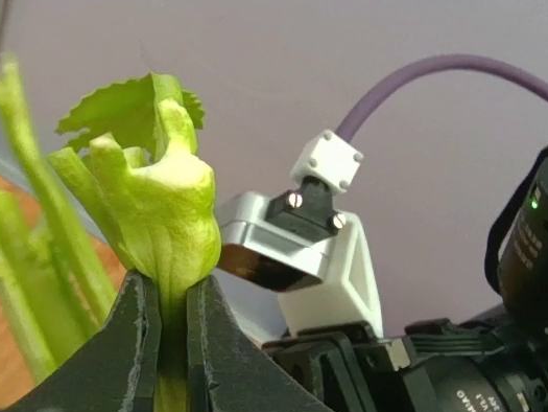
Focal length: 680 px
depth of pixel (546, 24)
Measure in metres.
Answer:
0.582 m
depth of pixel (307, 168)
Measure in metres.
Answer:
0.249 m
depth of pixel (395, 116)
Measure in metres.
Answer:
0.666 m
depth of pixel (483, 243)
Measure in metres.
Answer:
0.705 m
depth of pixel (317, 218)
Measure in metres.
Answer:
0.251 m
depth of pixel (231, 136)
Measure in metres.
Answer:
0.734 m
